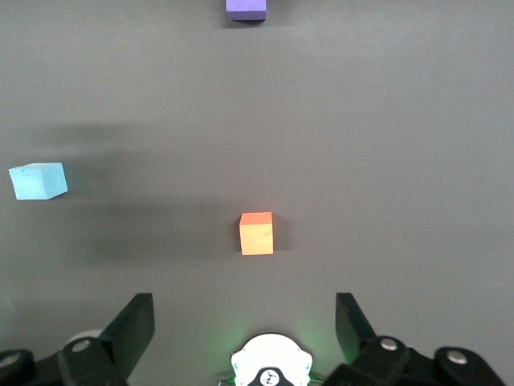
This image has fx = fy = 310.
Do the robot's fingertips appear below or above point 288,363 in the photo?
The robot's fingertips appear above point 288,363 in the photo.
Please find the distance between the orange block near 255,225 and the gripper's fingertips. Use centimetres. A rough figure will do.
Right now, the orange block near 255,225 is 42 centimetres from the gripper tips.
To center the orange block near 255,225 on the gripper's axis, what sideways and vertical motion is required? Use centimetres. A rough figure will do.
The alignment correction needed for the orange block near 255,225 in gripper coordinates is 1 centimetre right and 5 centimetres down.
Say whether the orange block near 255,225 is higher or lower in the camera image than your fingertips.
The orange block near 255,225 is higher in the camera image.
